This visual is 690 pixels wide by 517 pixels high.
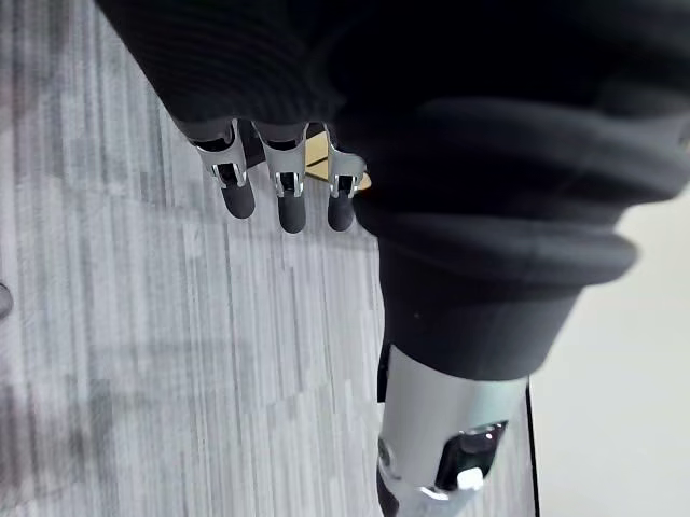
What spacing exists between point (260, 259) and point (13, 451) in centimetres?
52.9

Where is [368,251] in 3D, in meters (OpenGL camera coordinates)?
(0.056, 0.065, -1.200)

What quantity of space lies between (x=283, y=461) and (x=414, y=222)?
93.3 centimetres

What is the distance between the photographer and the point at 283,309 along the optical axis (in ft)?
2.846

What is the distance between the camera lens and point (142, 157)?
63.1cm

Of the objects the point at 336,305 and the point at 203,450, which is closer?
the point at 203,450

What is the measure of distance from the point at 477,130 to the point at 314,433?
0.997 metres

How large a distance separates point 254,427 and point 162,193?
55.7cm

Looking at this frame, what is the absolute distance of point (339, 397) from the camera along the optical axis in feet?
3.302

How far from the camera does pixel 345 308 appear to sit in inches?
42.16

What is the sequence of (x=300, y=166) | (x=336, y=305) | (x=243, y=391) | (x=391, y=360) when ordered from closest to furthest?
(x=391, y=360), (x=300, y=166), (x=243, y=391), (x=336, y=305)

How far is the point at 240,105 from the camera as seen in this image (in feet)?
0.256

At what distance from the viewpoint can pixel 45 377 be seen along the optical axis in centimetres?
49.5

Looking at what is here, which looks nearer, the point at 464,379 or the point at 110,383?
the point at 464,379

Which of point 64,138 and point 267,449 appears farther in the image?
point 267,449

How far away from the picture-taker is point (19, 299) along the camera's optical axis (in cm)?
48.1

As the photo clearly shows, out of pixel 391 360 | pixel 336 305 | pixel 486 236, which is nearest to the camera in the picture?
pixel 486 236

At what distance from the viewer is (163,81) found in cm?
7.4

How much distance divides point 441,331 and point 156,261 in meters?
0.700

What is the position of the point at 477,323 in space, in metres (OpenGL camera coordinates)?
(0.020, -0.009, -0.053)

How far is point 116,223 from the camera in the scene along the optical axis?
0.588m

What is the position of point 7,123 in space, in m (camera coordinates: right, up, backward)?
(-0.524, 0.221, -0.486)

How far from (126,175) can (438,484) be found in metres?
0.728
